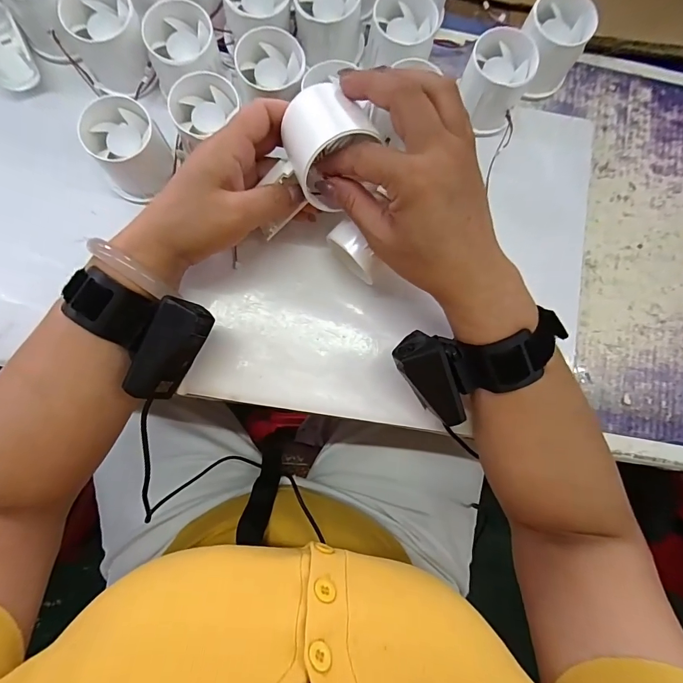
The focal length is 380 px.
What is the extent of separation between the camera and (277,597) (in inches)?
8.23

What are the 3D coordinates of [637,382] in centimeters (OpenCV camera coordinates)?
(24.9, 3.6, 33.1)

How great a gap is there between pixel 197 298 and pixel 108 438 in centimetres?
12.3

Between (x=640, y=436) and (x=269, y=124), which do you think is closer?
(x=269, y=124)

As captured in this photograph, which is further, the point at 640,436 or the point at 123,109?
the point at 640,436

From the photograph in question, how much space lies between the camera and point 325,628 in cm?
19.7

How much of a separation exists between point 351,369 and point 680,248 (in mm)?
311

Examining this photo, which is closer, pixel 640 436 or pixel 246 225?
pixel 246 225

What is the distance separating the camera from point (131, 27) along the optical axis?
11.22 inches

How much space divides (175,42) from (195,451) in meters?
0.389

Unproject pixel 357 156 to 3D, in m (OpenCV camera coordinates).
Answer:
(0.009, -0.109, 0.230)

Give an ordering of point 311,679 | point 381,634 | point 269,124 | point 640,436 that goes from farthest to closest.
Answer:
point 640,436, point 269,124, point 381,634, point 311,679

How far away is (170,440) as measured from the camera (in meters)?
0.426

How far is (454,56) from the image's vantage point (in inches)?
14.13

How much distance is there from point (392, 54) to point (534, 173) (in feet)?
0.507

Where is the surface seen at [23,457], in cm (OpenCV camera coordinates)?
(-19.9, 7.3, 23.4)

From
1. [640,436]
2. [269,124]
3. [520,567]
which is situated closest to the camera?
[269,124]

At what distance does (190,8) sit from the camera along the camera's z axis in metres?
0.291

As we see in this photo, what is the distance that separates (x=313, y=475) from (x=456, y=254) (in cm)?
36.6

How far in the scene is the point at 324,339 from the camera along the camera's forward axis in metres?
0.313

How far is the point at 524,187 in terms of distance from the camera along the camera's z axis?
33.8 cm

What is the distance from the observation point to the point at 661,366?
0.336 m

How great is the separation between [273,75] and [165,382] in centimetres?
24.5
